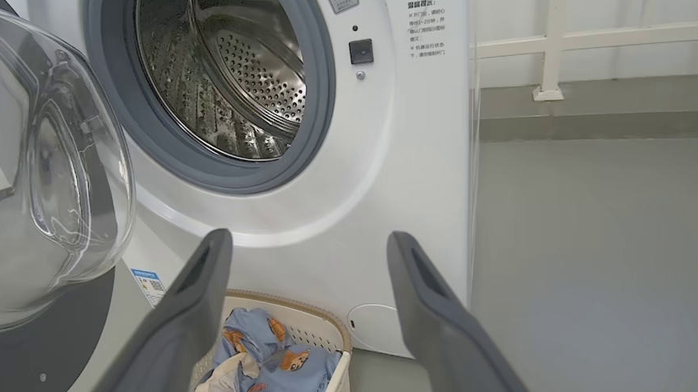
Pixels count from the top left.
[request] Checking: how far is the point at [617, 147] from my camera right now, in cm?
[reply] 103.0 centimetres.
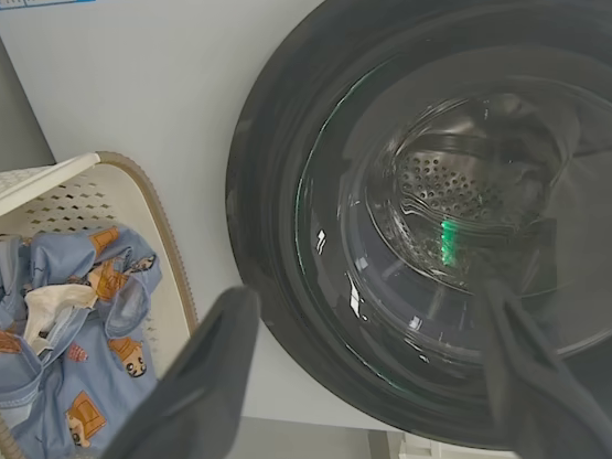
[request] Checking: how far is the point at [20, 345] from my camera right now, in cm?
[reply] 44.6 centimetres.
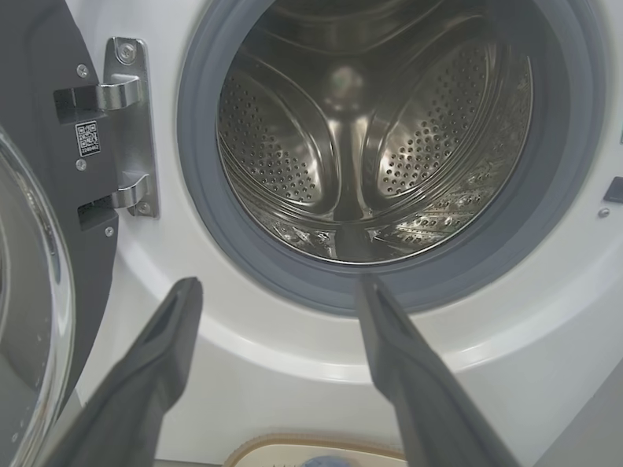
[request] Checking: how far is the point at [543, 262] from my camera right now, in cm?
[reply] 36.5 centimetres.
